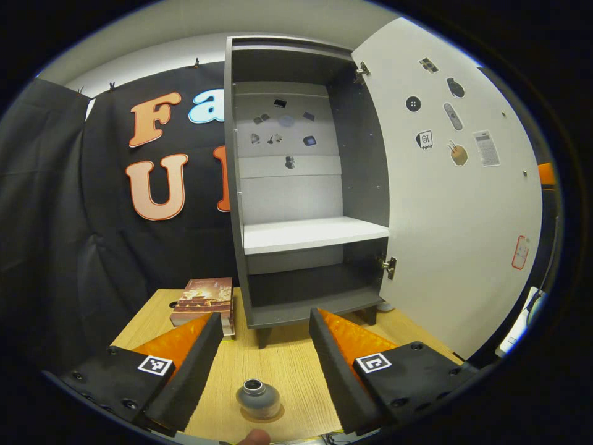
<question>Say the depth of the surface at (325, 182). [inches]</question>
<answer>The camera is 29.0 inches from the surface at (325, 182).</answer>
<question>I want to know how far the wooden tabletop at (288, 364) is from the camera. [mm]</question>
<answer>Maybe 402 millimetres.</answer>
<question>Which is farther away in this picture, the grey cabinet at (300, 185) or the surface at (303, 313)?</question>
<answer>It would be the grey cabinet at (300, 185).</answer>
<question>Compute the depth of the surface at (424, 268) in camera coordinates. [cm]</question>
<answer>Estimated at 34.0 centimetres.</answer>
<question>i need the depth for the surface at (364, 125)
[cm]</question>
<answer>51.2 centimetres from the camera.</answer>
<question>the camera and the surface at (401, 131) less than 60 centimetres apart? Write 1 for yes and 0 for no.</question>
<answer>1</answer>
